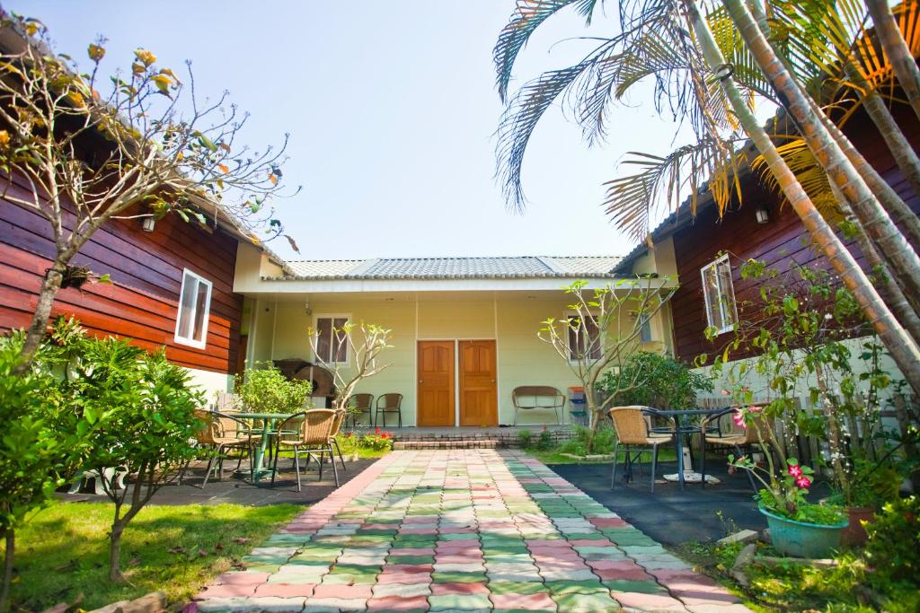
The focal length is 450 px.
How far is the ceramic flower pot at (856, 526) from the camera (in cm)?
240.4
